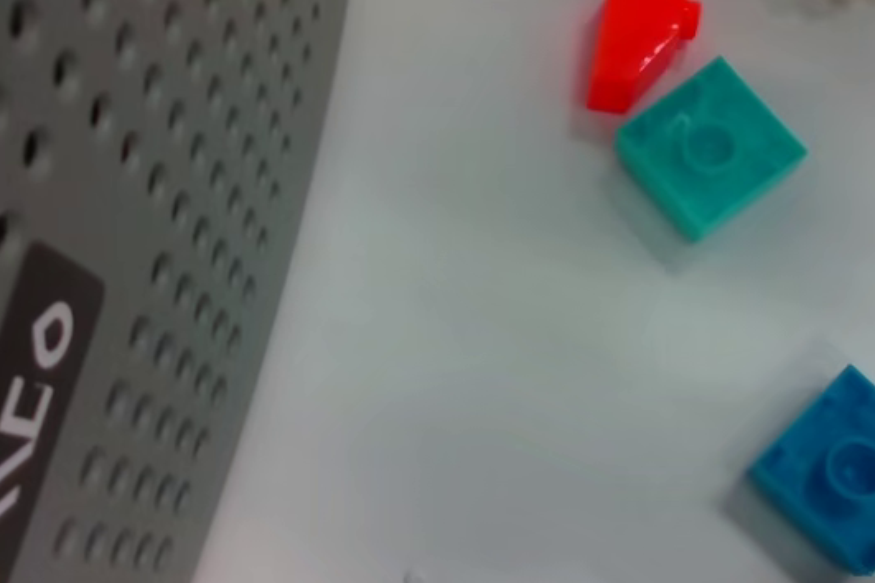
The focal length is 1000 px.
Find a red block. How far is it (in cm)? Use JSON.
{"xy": [650, 12], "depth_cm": 24.1}
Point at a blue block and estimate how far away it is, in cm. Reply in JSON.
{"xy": [856, 473], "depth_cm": 21.5}
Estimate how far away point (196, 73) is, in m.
0.155
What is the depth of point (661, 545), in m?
0.221
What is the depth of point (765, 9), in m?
0.258
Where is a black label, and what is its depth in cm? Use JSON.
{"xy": [56, 300], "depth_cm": 12.5}
